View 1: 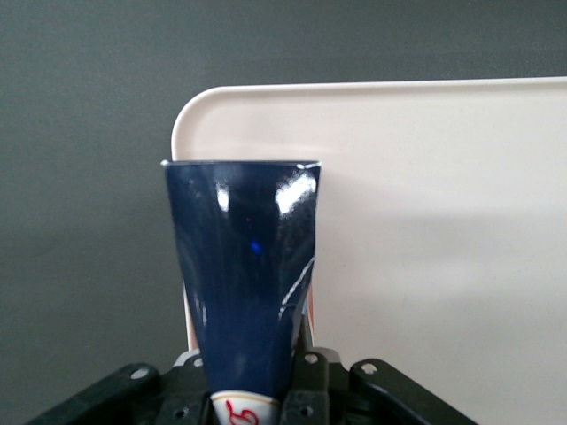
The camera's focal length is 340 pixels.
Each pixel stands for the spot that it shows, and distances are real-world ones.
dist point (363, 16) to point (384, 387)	18.7 cm
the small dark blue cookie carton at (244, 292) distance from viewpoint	8.7 cm
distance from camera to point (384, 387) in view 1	9.8 cm
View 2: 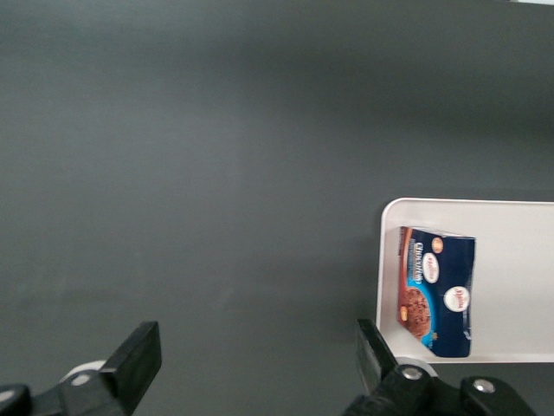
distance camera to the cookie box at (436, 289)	42.3 cm
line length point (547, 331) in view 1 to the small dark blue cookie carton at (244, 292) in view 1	23.4 cm
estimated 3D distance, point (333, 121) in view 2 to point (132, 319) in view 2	43.0 cm
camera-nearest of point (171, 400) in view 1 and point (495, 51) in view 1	point (171, 400) in view 1
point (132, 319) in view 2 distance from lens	51.0 cm
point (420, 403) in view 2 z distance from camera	9.0 cm
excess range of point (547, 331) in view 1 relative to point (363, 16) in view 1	3.3 cm
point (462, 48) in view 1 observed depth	19.7 cm
